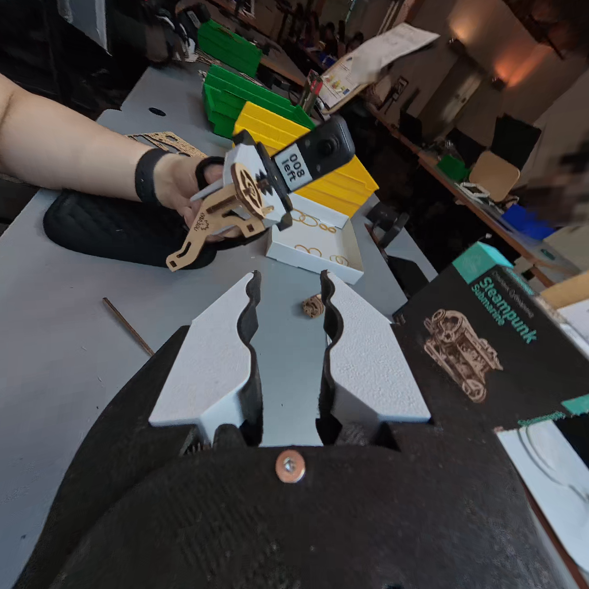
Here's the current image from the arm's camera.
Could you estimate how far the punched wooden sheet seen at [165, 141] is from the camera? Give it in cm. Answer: 48.9 cm
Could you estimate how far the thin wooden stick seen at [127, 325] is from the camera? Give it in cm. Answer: 23.9 cm
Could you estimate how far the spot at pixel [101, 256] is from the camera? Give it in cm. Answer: 28.1 cm
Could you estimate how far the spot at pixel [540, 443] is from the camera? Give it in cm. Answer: 36.2 cm
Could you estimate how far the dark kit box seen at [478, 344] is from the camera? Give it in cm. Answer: 29.8 cm
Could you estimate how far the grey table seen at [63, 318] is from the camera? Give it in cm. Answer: 22.7 cm
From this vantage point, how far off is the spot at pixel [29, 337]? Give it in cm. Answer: 20.8 cm
